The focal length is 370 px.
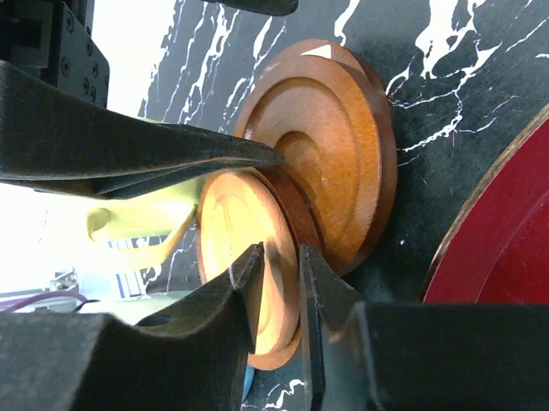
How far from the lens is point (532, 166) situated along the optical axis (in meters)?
0.105

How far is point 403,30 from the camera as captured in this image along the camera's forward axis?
0.160 meters

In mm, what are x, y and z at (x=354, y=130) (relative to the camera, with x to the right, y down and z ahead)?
(32, -30, 147)

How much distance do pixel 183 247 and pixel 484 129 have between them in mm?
257

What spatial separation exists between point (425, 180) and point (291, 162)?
0.064 m

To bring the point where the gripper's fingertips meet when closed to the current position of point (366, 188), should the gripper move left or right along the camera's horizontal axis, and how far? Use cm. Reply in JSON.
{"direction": "right", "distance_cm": 3.4}

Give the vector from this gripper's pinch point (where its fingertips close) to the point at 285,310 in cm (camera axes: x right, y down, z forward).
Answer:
(0.3, 2.4, 0.5)

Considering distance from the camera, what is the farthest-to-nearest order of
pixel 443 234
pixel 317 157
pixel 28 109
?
pixel 317 157, pixel 443 234, pixel 28 109

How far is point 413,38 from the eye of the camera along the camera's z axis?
0.156 m

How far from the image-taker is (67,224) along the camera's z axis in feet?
0.609

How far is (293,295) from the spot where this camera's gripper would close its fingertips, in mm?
19

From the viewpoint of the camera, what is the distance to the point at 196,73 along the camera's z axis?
1.030 feet

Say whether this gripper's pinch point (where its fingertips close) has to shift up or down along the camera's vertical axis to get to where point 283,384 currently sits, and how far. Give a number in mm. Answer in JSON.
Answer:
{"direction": "down", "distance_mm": 88}

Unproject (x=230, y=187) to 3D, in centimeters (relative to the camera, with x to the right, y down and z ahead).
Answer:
(-2.1, -0.9, 18.5)

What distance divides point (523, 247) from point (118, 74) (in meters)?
0.455

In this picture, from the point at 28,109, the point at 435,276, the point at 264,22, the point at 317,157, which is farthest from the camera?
the point at 264,22

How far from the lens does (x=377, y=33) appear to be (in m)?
0.171

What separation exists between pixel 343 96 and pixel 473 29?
2.13 inches

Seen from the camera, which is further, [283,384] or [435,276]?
[283,384]

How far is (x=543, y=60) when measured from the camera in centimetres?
11.8

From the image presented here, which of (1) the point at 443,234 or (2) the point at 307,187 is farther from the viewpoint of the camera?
(2) the point at 307,187

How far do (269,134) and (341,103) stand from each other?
0.168 ft

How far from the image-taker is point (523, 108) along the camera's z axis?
12.2 cm

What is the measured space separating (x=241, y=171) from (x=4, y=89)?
0.112 m

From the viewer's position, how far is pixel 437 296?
122 mm

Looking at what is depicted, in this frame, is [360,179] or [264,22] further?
[264,22]

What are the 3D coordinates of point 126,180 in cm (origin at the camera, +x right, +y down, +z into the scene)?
(-5.6, -1.0, 14.6)
